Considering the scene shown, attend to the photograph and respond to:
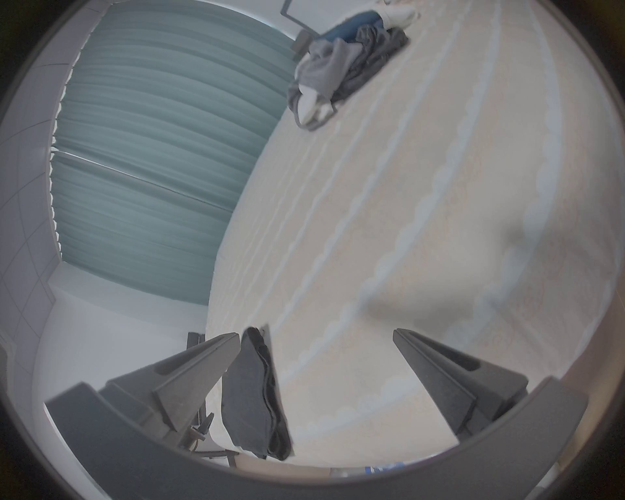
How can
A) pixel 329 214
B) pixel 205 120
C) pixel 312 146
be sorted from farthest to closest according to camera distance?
pixel 205 120
pixel 312 146
pixel 329 214

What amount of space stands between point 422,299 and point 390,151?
0.15 m

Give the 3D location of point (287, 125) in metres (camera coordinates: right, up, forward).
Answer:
(-0.117, 0.590, 0.681)

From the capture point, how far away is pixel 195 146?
114.9cm

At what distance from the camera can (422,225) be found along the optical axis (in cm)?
11.5

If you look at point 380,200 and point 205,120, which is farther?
point 205,120

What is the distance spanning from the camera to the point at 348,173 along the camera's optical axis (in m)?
0.20

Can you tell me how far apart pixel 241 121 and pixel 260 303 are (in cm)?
155.5

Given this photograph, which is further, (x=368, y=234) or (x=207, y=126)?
(x=207, y=126)

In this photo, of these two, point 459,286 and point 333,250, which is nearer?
point 459,286

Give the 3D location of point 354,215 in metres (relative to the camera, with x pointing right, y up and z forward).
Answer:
(0.046, 0.038, 0.179)

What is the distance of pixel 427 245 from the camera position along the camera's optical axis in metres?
0.11

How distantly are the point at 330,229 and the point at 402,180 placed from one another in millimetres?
98

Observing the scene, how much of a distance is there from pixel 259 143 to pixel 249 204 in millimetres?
965

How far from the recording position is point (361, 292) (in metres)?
0.14

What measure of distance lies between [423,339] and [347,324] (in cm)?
8.5

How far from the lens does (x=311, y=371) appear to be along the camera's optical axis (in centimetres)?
16.1

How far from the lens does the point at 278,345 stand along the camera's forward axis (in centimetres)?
22.6

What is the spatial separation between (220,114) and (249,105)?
0.25 meters

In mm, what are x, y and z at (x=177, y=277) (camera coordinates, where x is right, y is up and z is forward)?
(-1770, -351, 1848)

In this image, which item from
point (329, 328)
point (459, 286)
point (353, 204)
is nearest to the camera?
point (459, 286)

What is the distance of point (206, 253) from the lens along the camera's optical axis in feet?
5.99

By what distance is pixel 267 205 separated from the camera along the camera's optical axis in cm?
46.6
